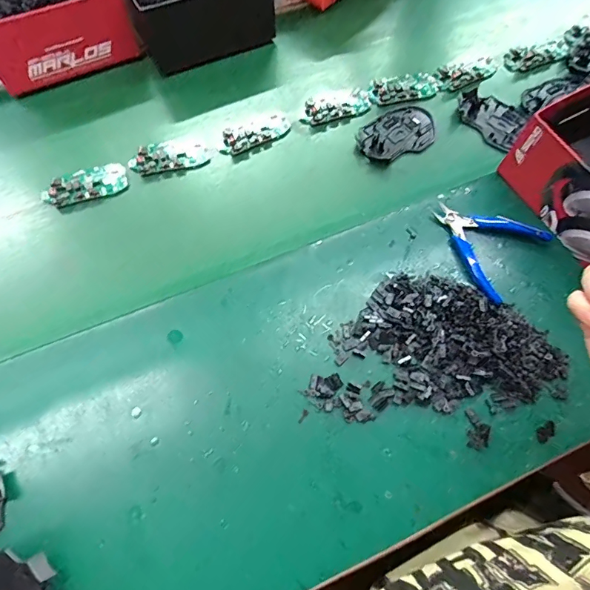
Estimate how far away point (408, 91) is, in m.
0.581
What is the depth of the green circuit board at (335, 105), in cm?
57.0
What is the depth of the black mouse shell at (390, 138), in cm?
55.1
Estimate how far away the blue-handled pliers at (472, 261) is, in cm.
47.3
